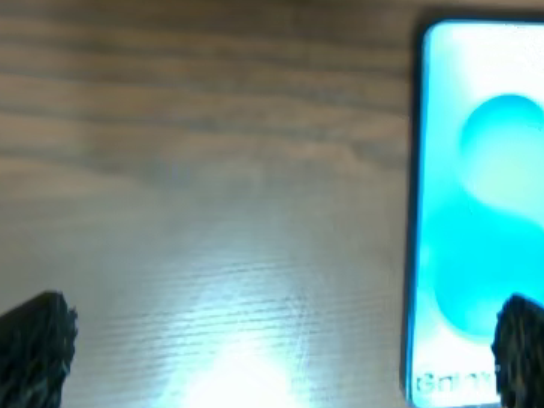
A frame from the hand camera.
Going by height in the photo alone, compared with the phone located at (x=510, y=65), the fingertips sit lower.
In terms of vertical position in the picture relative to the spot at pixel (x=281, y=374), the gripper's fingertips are further up.
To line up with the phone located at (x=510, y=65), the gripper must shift right.
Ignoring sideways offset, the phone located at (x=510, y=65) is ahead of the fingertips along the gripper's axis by 110 millimetres.
